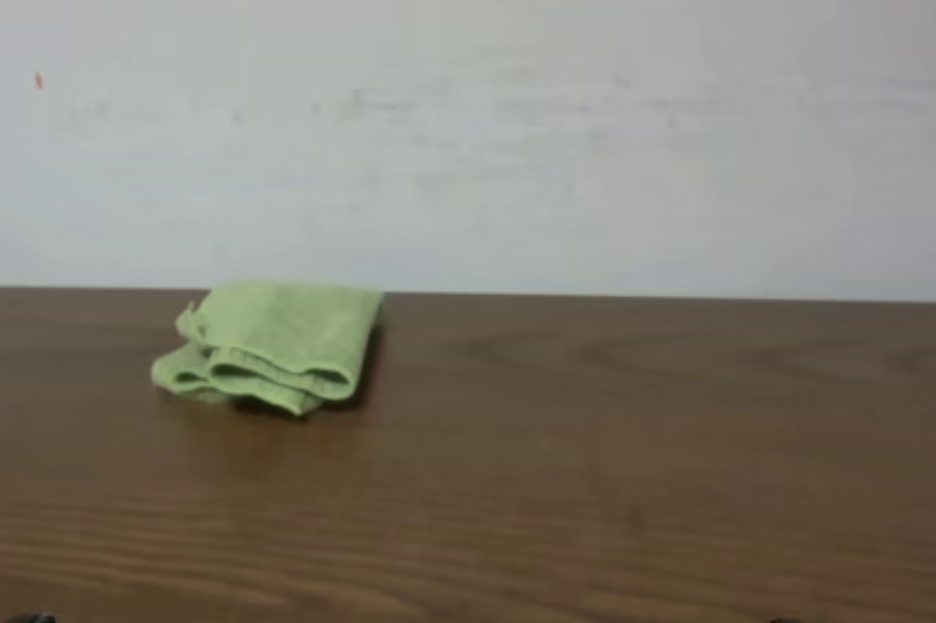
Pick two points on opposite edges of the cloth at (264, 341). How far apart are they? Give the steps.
Physical span ~ 12.2 cm
Endpoints: (177, 328), (361, 357)
Span in pixels = sqrt((361 - 177)**2 + (357 - 328)**2) = 186 px
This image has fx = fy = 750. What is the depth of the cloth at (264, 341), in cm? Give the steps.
Distance from the camera = focal length * physical span / span in pixels = 750 * 12.2 / 186 = 49.2 cm
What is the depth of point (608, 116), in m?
0.57
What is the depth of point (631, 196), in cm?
59.4
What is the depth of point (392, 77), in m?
0.58
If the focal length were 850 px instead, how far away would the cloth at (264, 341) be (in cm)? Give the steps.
Distance from the camera = focal length * physical span / span in pixels = 850 * 12.2 / 186 = 55.8 cm
